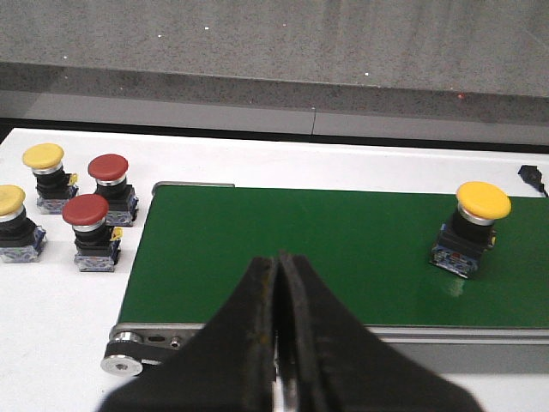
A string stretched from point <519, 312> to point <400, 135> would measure 32.7 cm.
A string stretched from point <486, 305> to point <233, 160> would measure 34.3 cm.
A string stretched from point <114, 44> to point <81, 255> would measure 32.1 cm.
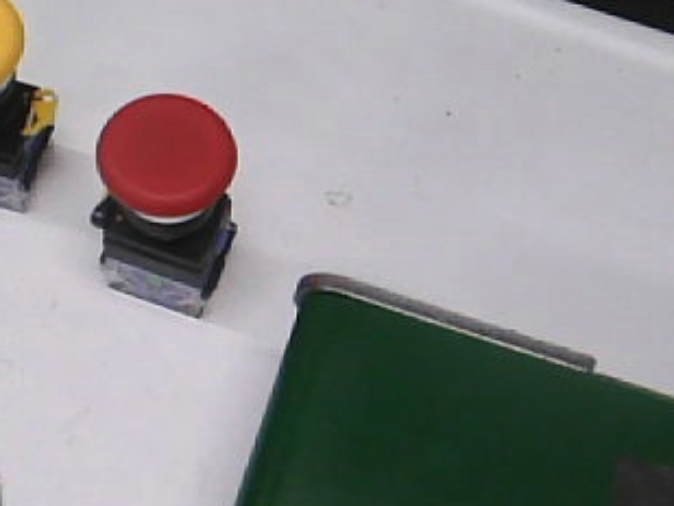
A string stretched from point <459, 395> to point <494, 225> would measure 11.7 cm.
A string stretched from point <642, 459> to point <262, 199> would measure 16.0 cm.
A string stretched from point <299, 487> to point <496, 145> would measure 18.0 cm.
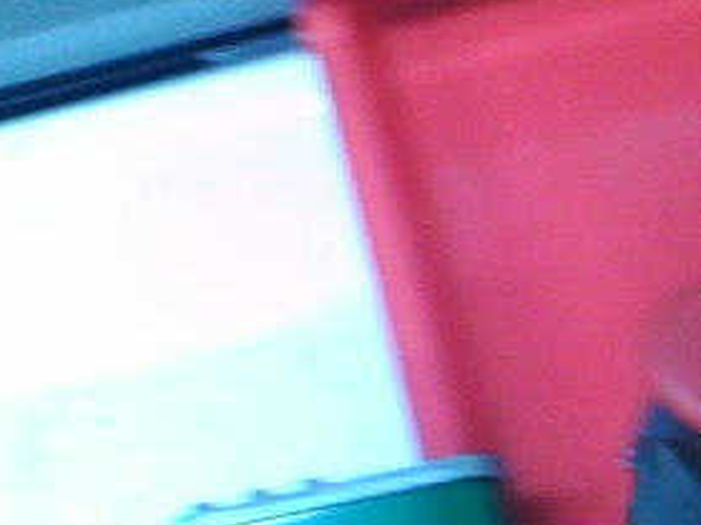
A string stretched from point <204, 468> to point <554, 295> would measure 11.7 cm.
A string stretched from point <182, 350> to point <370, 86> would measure 10.2 cm.
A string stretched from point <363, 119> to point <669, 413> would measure 12.9 cm.
